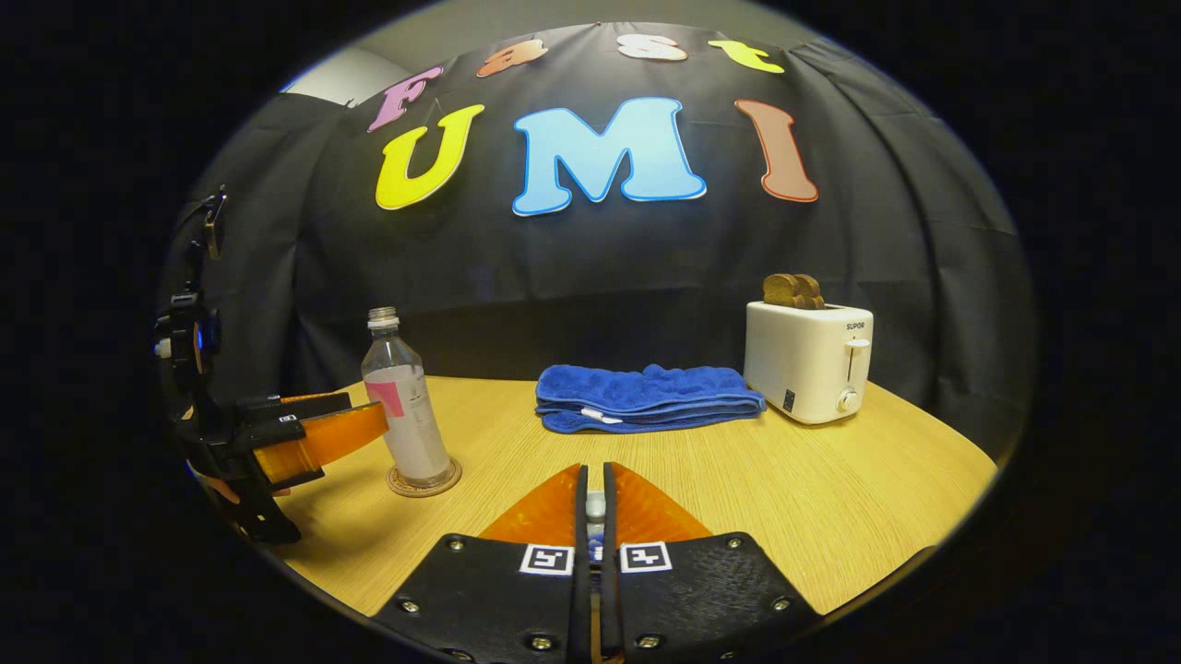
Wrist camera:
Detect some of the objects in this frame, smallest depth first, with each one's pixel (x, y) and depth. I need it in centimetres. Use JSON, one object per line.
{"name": "white toaster", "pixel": [811, 365], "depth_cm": 28.5}
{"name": "blue towel", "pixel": [570, 398], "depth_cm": 41.8}
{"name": "colorful letter cutout", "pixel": [644, 130], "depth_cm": 46.3}
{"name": "colorful letter cutout", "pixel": [395, 190], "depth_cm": 53.3}

